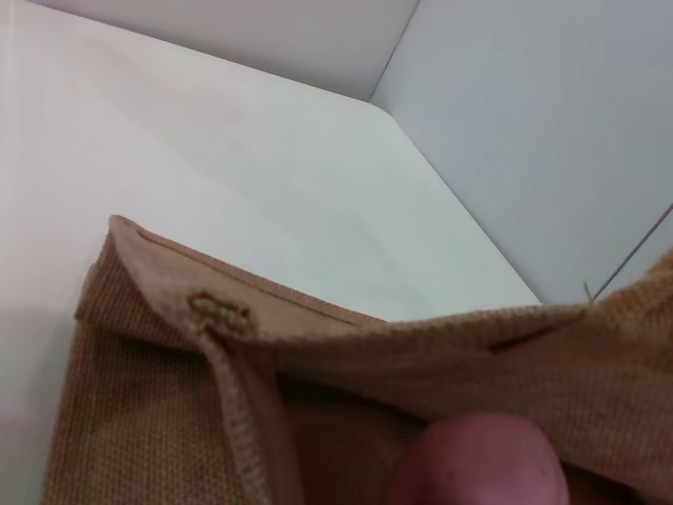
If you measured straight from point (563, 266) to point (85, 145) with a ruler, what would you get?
14.9 in
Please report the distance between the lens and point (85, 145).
16.6 in
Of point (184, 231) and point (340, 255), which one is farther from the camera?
point (340, 255)
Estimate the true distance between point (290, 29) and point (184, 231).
15.9 in
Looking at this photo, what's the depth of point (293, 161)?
21.5 in
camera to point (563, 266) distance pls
21.0 in
